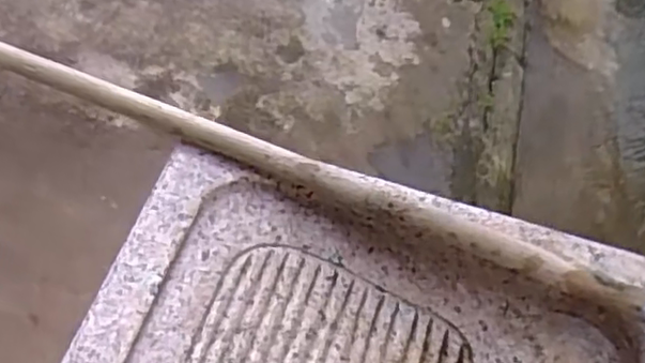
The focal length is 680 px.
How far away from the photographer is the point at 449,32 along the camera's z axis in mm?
1825

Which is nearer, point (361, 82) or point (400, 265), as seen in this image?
point (400, 265)

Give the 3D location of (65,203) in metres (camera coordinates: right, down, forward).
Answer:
(-0.558, 0.052, 1.440)

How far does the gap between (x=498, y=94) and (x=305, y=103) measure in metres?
0.502

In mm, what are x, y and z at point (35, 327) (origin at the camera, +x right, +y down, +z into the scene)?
(-569, 290, 1291)

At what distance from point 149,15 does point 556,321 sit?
52.36 inches

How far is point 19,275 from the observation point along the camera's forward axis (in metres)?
1.336

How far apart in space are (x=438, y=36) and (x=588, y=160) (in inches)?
19.67

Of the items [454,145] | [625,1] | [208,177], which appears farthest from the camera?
[625,1]

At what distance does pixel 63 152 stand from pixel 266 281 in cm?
105.0

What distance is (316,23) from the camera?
180.2cm

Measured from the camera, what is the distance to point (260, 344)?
61.0 cm

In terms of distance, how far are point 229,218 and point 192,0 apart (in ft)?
4.108

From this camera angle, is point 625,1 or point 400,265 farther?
point 625,1

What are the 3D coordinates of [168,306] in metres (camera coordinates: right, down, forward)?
(-0.142, 0.116, 0.604)

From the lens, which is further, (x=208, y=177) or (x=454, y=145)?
(x=454, y=145)

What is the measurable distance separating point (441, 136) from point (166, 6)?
0.783 meters

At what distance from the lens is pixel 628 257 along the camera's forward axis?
0.670 metres

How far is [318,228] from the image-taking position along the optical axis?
68.8cm

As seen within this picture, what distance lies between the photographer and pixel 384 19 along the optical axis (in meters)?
1.819

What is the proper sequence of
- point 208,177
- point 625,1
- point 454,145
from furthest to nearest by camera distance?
point 625,1 → point 454,145 → point 208,177

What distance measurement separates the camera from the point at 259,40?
1727 millimetres

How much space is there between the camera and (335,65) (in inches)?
67.80
